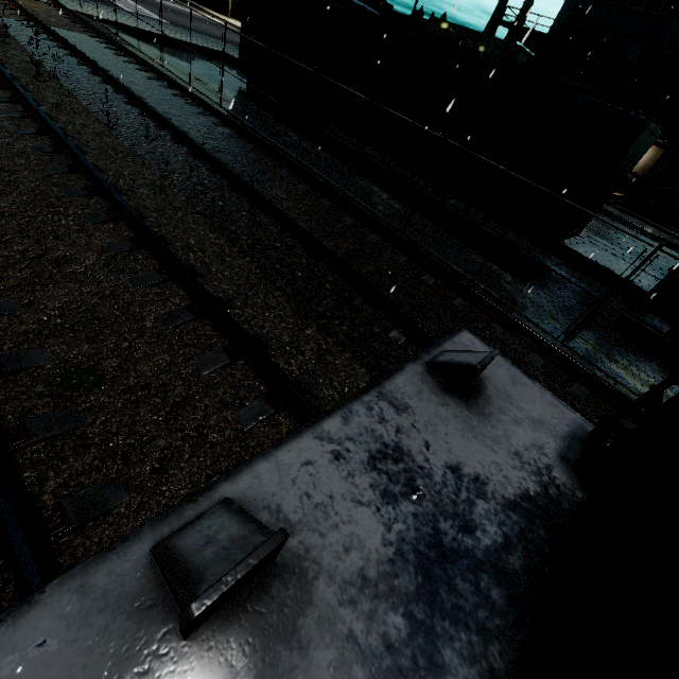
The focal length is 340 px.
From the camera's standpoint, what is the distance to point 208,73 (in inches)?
653

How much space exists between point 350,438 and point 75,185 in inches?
238

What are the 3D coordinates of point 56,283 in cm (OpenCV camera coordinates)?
(-306, -60, 367)

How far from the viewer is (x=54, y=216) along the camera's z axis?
4469 millimetres

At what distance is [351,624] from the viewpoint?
111cm

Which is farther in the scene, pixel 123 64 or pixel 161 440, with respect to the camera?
pixel 123 64

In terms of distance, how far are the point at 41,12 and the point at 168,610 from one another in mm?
21060

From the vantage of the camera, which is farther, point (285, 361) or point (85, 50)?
point (85, 50)

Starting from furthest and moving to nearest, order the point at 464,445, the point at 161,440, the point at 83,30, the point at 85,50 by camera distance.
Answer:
the point at 83,30
the point at 85,50
the point at 161,440
the point at 464,445

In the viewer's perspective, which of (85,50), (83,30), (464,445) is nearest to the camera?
(464,445)

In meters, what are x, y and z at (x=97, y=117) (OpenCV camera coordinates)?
(-5.41, -4.96, 7.57)

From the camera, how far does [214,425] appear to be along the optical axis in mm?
3057

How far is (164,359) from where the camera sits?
3.41 m

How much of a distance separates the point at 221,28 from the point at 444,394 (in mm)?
45875

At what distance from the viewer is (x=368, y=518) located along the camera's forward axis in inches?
54.3

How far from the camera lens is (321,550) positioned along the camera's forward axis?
48.9 inches

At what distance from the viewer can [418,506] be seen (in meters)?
1.48

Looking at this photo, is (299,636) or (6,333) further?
(6,333)

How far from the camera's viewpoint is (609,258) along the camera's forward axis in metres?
12.3

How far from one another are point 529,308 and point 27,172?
9.49m

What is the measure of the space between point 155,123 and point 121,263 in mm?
5879

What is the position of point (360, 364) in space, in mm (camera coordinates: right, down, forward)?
(267, 322, 4387)

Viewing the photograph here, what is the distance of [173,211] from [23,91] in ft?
14.2
